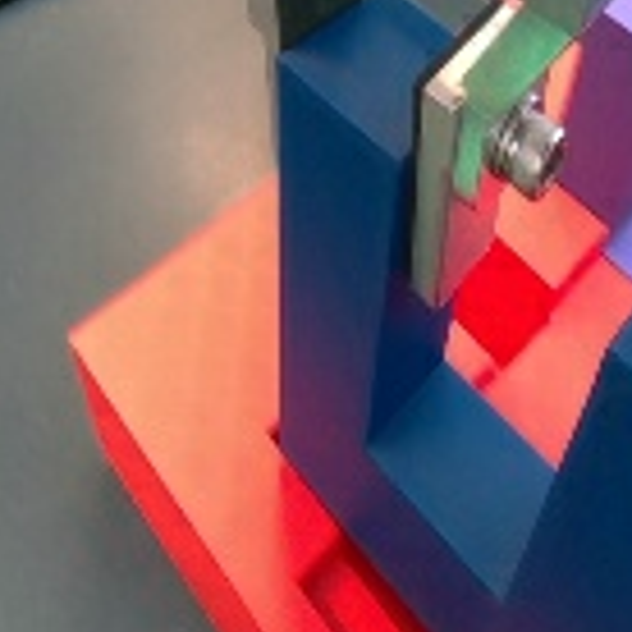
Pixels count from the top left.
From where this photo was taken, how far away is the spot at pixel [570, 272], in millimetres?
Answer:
248
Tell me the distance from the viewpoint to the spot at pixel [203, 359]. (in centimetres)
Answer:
22.5
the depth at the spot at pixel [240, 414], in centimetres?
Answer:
21.6
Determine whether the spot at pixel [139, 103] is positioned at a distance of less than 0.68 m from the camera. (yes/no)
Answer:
Yes.
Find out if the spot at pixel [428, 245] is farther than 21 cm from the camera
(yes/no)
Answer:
No.
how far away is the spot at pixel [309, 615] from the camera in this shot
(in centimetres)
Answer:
18.6
